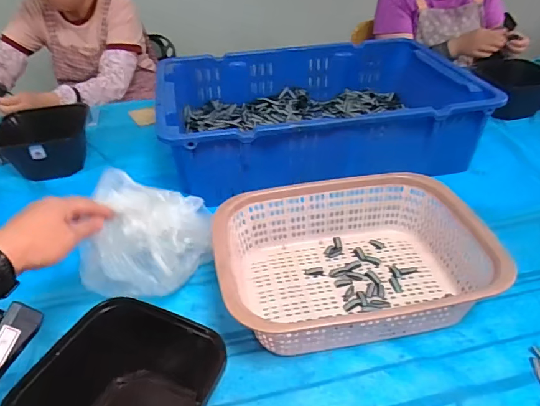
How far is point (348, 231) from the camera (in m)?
0.555
